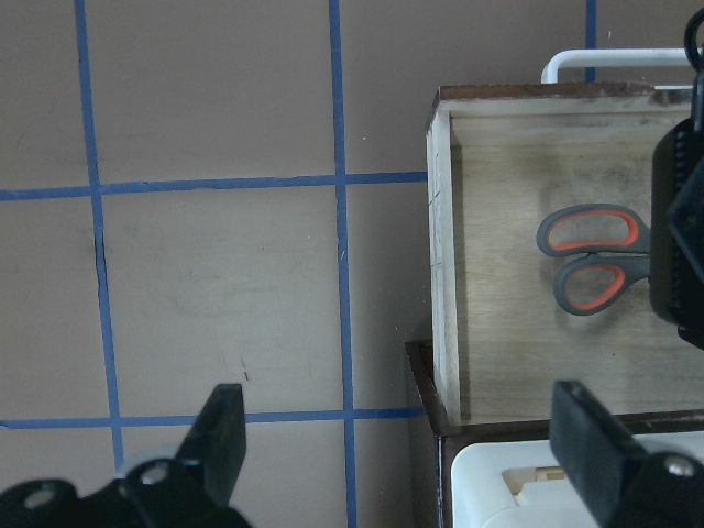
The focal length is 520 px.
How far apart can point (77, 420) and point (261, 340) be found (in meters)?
0.207

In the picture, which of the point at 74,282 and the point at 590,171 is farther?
the point at 74,282

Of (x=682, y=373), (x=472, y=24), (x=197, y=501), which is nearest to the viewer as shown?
(x=197, y=501)

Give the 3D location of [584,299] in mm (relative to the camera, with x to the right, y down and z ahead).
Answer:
(167, 28, 384)

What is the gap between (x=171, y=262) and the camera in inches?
19.85

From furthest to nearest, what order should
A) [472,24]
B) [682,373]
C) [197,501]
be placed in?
1. [472,24]
2. [682,373]
3. [197,501]

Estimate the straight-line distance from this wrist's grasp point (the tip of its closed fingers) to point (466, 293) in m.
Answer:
0.238

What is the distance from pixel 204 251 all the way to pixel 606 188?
1.185 ft

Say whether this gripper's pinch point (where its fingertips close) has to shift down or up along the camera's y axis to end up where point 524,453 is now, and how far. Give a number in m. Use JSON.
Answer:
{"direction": "down", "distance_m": 0.067}

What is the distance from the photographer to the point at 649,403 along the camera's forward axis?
37.9 centimetres

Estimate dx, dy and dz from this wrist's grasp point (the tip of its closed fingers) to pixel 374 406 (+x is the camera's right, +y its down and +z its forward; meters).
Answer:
(0.002, 0.106, 0.357)

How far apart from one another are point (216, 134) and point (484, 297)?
0.294 meters

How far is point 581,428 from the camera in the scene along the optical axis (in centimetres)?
12.2

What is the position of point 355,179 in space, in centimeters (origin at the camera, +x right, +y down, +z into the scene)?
(-0.5, -8.0, 49.4)

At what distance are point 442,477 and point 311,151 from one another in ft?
1.034

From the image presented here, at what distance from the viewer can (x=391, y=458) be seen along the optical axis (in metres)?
0.522

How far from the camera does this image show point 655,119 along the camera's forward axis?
0.356m

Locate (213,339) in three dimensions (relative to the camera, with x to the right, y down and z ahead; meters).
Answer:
(-0.146, 0.076, 0.512)

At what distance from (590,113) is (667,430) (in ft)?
0.674

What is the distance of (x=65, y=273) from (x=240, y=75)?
259mm

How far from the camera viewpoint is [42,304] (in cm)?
51.0

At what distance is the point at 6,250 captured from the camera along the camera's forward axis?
1.655ft

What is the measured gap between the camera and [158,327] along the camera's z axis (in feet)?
1.676

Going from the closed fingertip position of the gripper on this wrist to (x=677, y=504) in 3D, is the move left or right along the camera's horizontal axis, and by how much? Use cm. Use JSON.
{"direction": "right", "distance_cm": 4.1}

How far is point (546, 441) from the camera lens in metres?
0.293

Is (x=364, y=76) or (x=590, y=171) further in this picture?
(x=364, y=76)

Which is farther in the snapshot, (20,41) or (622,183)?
(20,41)
